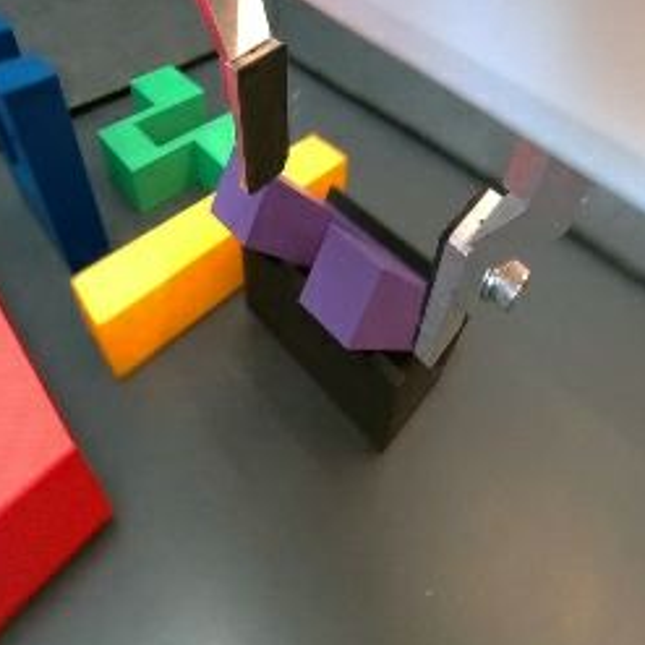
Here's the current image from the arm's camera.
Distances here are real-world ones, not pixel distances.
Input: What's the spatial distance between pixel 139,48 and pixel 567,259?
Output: The direct distance between pixel 139,48 and pixel 567,259 works out to 44.7 centimetres.
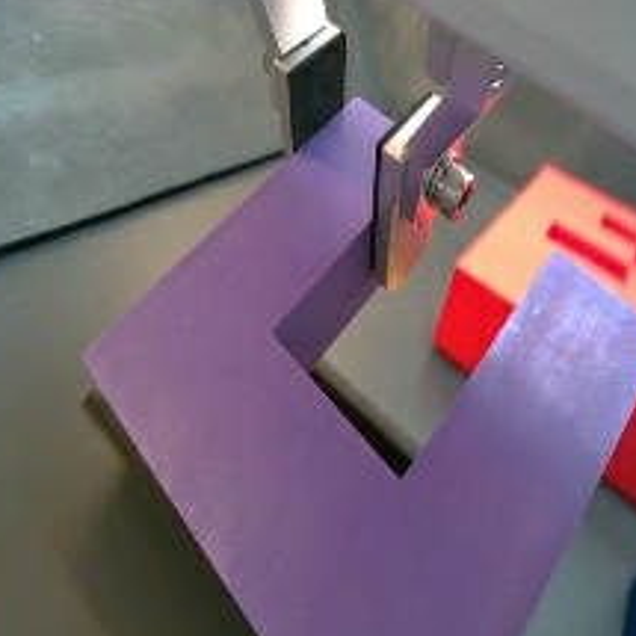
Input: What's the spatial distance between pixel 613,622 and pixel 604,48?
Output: The direct distance between pixel 613,622 and pixel 604,48 works out to 24.2 centimetres.
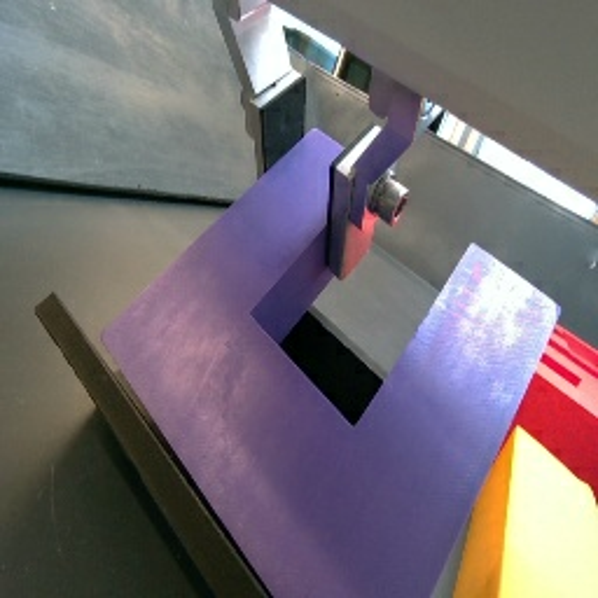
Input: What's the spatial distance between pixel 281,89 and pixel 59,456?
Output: The direct distance between pixel 281,89 and pixel 59,456 works out to 15.8 centimetres.
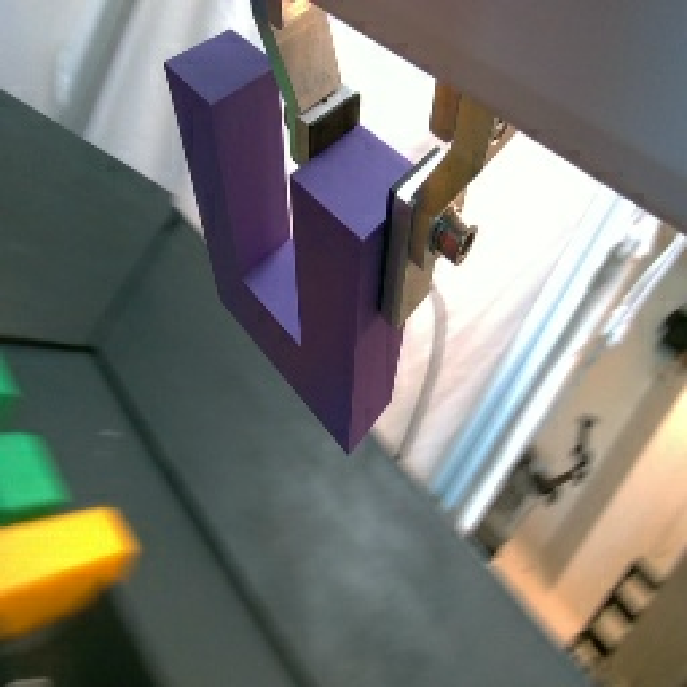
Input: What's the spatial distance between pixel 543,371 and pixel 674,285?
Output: The direct distance between pixel 543,371 and pixel 674,285 works out to 481.2 centimetres.
